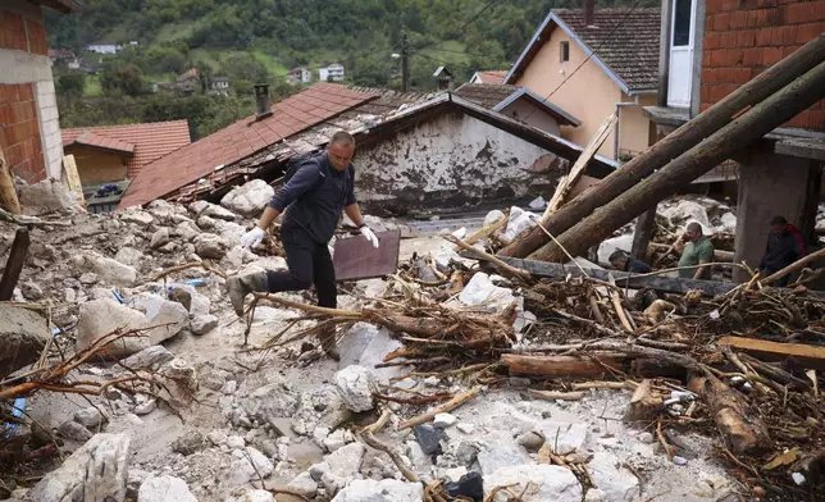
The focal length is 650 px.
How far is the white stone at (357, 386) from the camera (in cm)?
366.2
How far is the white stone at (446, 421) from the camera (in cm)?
348.4
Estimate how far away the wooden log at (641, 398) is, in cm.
344.5
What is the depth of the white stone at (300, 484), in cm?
301.6
